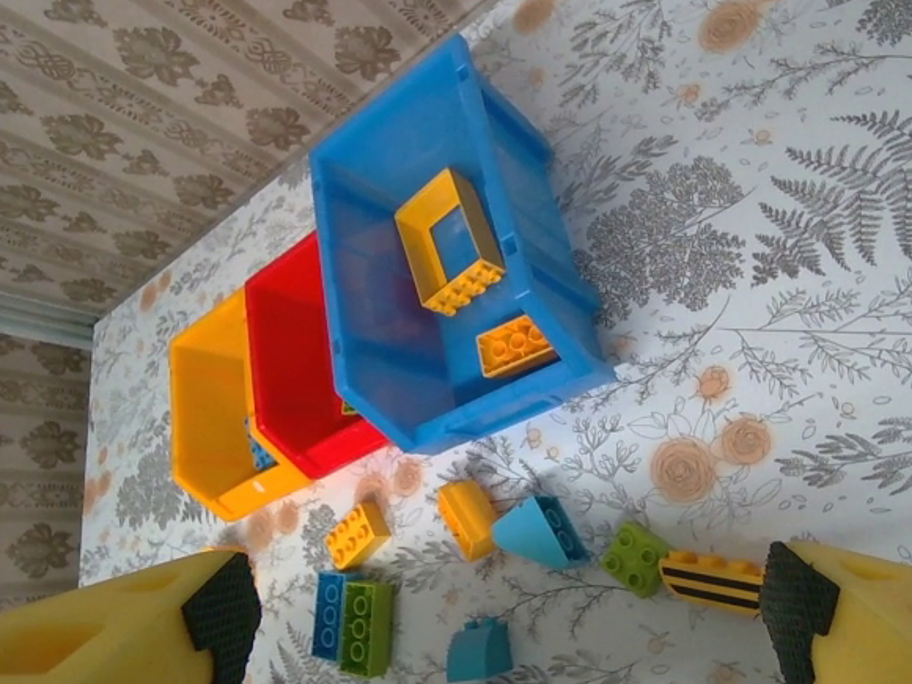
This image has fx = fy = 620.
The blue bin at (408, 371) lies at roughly forty-five centimetres from the camera.
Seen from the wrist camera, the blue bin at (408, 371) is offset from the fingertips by seven centimetres left.
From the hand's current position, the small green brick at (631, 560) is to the right.
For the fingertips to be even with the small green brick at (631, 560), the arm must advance twenty centimetres.
